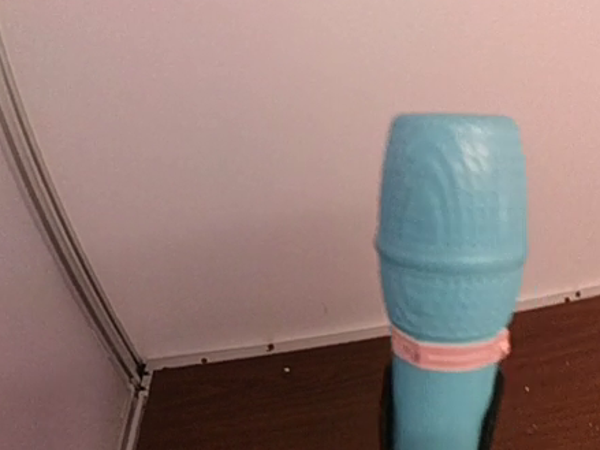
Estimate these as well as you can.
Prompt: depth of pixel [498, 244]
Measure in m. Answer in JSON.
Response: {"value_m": 0.11}

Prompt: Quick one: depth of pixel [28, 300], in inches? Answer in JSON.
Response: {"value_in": 18}

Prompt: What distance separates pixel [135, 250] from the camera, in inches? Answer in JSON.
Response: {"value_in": 23}

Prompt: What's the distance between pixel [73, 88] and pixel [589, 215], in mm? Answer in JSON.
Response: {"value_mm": 679}

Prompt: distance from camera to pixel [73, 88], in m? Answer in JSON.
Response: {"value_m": 0.47}

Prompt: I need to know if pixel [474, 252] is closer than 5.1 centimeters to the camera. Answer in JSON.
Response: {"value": false}

